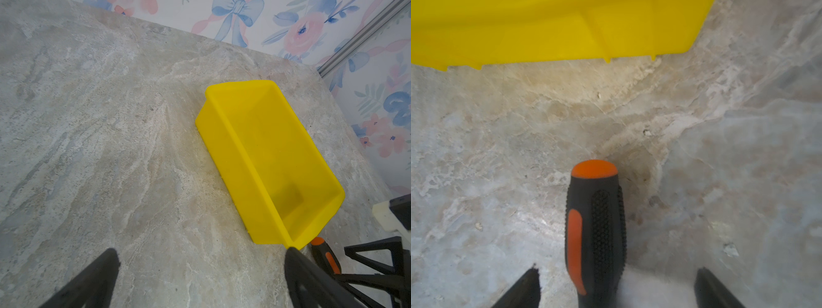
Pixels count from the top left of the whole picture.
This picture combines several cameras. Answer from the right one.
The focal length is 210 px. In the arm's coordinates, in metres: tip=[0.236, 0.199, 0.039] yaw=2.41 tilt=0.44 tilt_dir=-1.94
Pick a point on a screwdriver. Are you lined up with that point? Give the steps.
Screwdriver: at (595, 233)
Where the gripper would land: (619, 274)
Error right in the image ~ -0.010 m
Error up in the image ~ 0.020 m
Image right, in the arm's axes = (cos(yaw), sin(yaw)) = (cos(2.41), sin(2.41)) = (-0.744, 0.668)
Image up, in the arm's axes = (-sin(yaw), cos(yaw)) = (-0.668, -0.744)
Move = error right * image right + error up * image up = -0.010 * (-0.744, 0.668) + 0.020 * (-0.668, -0.744) = (-0.006, -0.022) m
Target = tip + move = (0.236, 0.199) + (-0.006, -0.022) = (0.230, 0.177) m
Distance to move = sqrt((-0.006)**2 + (-0.022)**2) = 0.023 m
Lined up (within 0.02 m)? 0.023 >= 0.02, so no
